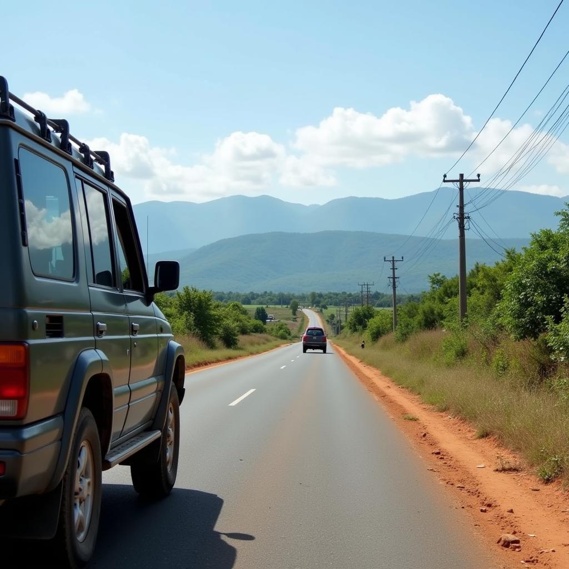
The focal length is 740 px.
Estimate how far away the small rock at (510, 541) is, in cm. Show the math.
Edge pixels: (497, 541), (520, 542)
Real span ≈ 17.5 cm
Span in pixels = √((520 - 497)² + (542 - 541)²) = 23 px
Distance = focal length × real span / span in pixels = 740 × 17.5 / 23 = 563.0 cm
